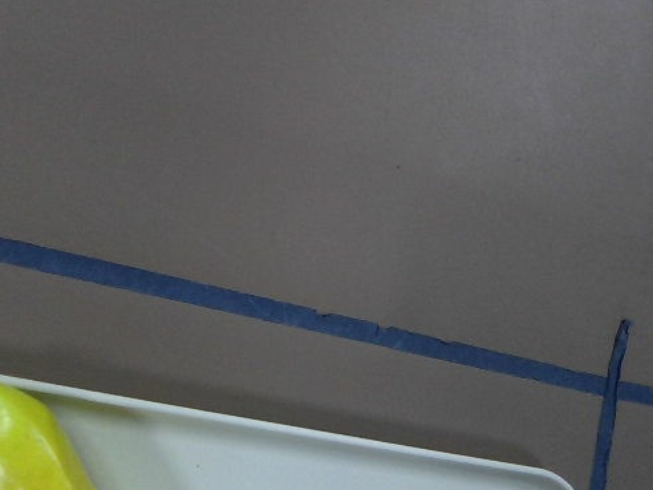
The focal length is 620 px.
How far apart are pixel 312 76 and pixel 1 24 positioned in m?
0.13

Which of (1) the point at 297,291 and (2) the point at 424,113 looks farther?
(2) the point at 424,113

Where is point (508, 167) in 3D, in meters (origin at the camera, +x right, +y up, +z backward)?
(0.094, 0.040, -0.316)

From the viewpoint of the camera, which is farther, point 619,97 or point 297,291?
point 619,97

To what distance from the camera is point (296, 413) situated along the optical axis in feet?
0.91

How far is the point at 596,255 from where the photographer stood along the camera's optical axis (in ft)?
1.07

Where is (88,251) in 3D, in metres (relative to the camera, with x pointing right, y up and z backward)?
(-0.099, -0.003, -0.257)

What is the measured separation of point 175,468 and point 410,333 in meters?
0.12

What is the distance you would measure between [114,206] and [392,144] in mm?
131

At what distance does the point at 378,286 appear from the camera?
0.29 meters

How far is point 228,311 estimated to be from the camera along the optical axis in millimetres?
272

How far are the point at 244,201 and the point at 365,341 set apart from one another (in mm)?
86

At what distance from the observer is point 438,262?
301mm

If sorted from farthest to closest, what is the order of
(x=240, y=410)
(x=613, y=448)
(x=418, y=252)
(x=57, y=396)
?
(x=613, y=448), (x=418, y=252), (x=240, y=410), (x=57, y=396)

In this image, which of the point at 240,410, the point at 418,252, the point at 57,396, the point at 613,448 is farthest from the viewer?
the point at 613,448

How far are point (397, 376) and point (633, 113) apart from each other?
0.20 metres

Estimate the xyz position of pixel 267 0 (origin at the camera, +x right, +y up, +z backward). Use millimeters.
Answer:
(-28, 114, -286)

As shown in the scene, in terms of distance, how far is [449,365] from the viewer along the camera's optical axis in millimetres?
299

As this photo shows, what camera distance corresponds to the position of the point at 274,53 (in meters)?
0.28

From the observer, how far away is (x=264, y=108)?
11.13 inches

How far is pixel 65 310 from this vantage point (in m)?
0.25

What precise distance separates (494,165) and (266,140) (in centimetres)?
11.8

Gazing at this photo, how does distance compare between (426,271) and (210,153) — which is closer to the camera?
(210,153)
